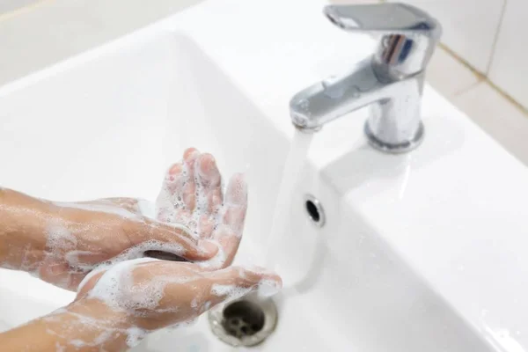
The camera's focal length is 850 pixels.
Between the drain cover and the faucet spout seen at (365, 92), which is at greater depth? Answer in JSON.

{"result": "drain cover"}

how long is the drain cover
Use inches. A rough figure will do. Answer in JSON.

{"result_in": 3}

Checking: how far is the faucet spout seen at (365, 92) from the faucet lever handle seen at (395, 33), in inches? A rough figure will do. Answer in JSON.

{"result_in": 2}

